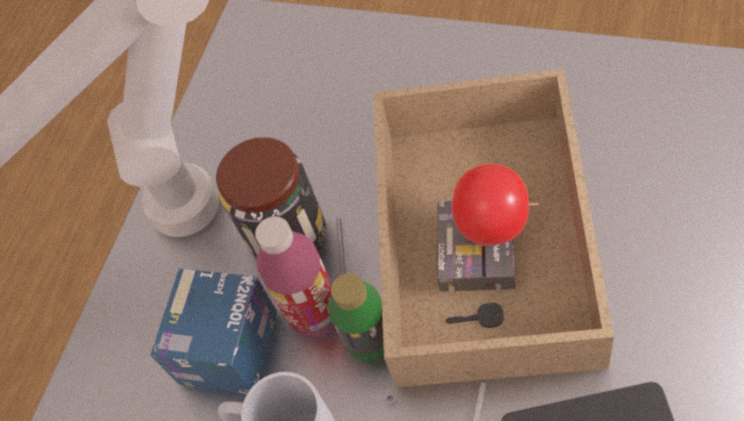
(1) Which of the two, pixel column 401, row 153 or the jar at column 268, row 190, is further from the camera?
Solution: pixel column 401, row 153
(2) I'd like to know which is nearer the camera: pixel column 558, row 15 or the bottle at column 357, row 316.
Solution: the bottle at column 357, row 316
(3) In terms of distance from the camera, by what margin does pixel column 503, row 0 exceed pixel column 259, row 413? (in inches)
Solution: approximately 49.5in
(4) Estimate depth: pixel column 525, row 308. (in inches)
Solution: approximately 34.7in
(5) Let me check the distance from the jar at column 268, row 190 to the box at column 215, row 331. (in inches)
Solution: approximately 5.5in
